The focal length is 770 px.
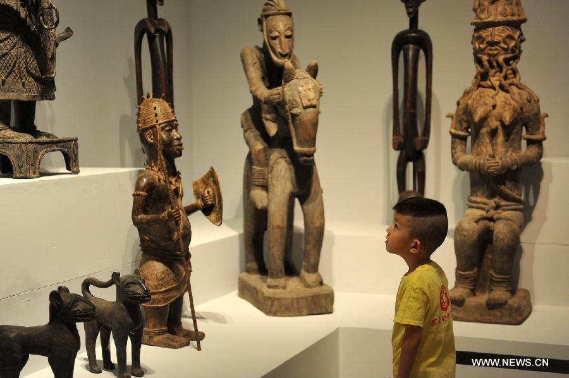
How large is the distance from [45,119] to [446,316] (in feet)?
8.66

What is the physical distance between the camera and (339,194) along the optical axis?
5395mm

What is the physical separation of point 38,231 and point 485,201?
7.43 ft

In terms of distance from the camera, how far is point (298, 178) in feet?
13.5

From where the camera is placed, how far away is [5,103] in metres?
3.45

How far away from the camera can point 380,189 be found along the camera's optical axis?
5293 millimetres

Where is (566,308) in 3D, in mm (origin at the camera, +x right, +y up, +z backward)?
(1581, -668, -4320)

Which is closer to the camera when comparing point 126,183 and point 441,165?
point 126,183

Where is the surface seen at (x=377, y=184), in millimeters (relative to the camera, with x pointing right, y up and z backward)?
(640, 28, -5297)

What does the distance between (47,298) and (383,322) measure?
1.70 meters

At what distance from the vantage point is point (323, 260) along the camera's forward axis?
15.3 ft

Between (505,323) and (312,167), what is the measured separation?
1.29 meters

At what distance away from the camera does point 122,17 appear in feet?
15.8

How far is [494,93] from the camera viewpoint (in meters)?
4.00

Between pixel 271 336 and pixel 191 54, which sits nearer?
pixel 271 336

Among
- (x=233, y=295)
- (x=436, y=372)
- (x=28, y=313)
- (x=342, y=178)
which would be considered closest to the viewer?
(x=436, y=372)

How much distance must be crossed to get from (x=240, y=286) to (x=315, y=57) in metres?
1.75

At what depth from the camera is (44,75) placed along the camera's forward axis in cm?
346

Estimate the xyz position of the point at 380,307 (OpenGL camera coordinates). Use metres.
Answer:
(0.54, -0.66, -4.29)

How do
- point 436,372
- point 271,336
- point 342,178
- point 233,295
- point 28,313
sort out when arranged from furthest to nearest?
point 342,178 > point 233,295 > point 271,336 > point 28,313 > point 436,372

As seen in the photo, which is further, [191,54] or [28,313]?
[191,54]

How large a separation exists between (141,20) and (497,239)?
7.49 feet

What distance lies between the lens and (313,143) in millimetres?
3912
